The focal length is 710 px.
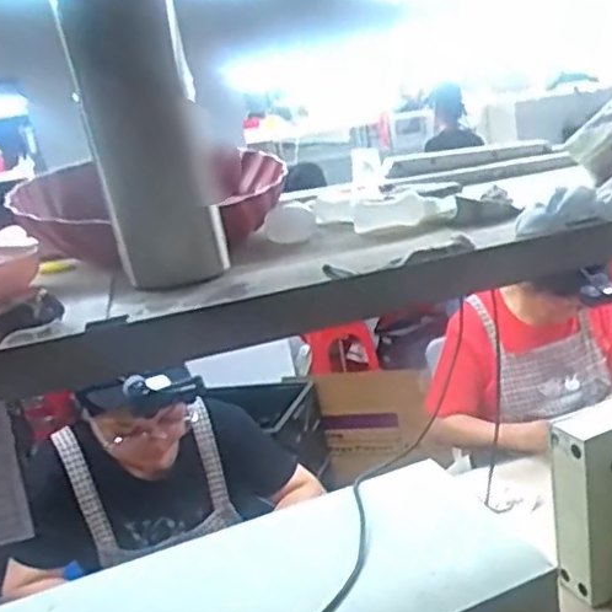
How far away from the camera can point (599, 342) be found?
1526 millimetres

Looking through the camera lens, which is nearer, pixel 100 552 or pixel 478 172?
pixel 478 172

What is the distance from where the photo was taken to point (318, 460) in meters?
2.677

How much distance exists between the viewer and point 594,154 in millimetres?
694

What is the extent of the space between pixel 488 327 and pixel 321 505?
0.826 metres

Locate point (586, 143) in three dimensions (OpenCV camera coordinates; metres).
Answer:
(0.284, -0.161, 0.699)

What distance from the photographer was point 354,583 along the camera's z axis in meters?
0.708

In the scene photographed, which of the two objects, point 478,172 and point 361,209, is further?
point 478,172

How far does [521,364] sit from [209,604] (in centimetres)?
101.5

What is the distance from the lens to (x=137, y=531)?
1270 mm

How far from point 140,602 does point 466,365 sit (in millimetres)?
1020

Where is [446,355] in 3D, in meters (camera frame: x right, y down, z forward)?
(0.336, 0.121, 1.637)

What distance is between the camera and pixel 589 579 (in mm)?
982

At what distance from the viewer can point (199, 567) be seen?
766 mm

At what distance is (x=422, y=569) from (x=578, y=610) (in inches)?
16.67

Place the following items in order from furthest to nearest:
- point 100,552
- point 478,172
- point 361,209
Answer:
point 100,552, point 478,172, point 361,209

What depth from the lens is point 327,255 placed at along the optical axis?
0.601m

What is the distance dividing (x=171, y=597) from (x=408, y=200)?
459mm

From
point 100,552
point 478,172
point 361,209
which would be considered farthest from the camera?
point 100,552

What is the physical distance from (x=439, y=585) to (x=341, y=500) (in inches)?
7.97

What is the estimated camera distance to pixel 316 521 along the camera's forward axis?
31.87 inches

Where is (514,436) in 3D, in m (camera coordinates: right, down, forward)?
(0.434, 0.273, 1.408)
